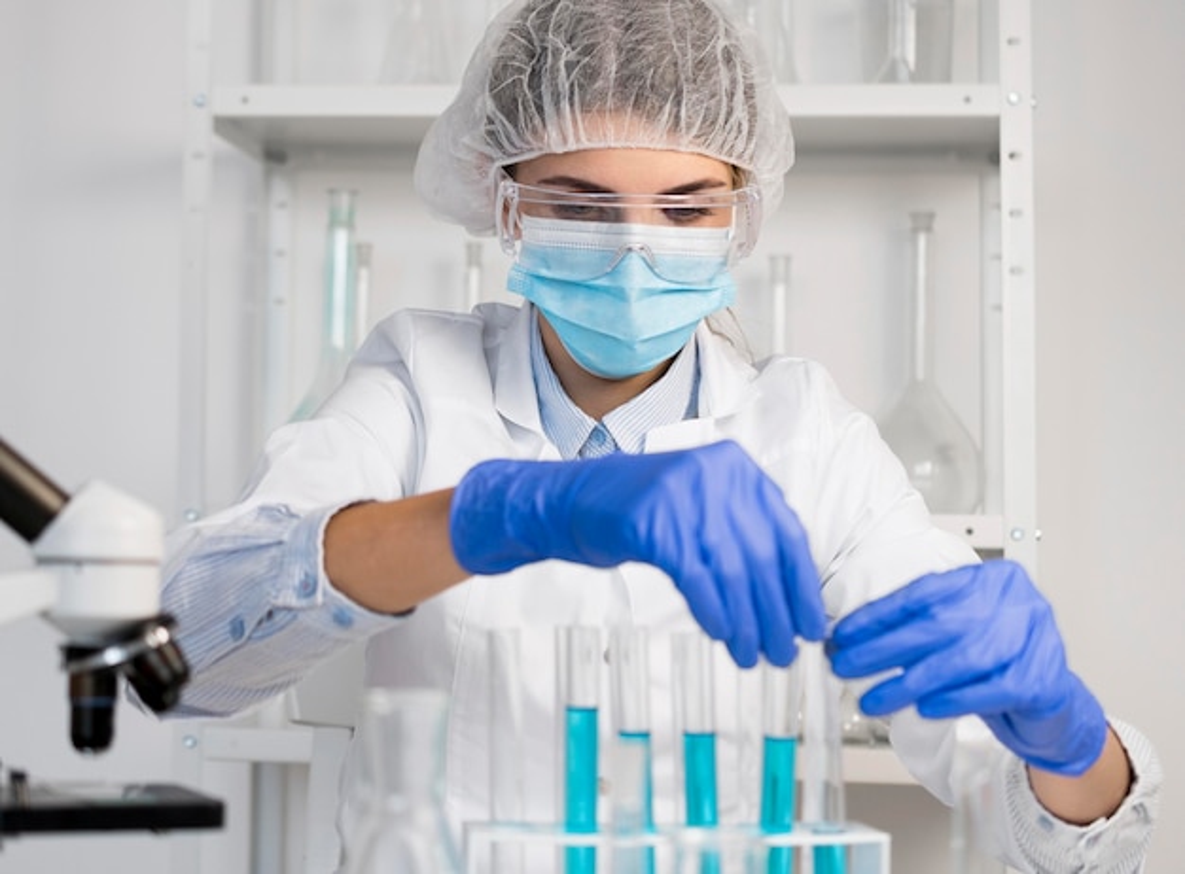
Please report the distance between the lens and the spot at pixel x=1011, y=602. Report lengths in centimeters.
121.5 centimeters
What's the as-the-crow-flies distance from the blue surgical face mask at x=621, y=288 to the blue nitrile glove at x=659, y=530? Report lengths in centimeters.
29.4 centimeters
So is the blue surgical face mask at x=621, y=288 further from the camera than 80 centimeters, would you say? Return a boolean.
True
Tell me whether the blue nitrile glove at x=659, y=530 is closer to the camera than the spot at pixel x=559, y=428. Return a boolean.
True
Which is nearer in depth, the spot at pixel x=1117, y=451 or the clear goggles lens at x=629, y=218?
The clear goggles lens at x=629, y=218
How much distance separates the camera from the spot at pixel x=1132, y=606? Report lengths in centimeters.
188.9 centimeters
